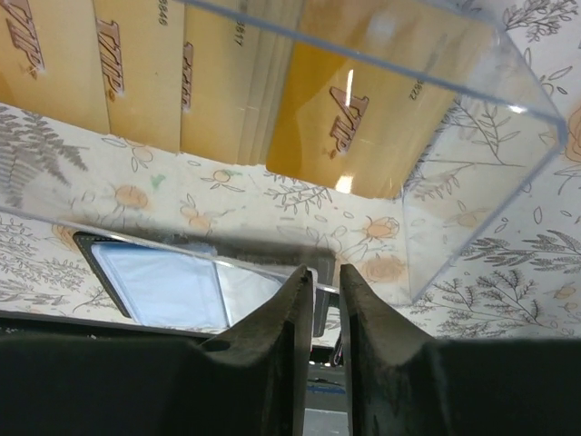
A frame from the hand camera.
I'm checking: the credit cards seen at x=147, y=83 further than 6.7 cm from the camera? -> Yep.
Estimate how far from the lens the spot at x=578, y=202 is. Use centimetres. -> 18.3 cm.
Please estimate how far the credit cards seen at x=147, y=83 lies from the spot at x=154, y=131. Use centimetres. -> 2.3 cm.
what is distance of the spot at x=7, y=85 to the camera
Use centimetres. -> 16.9 cm.
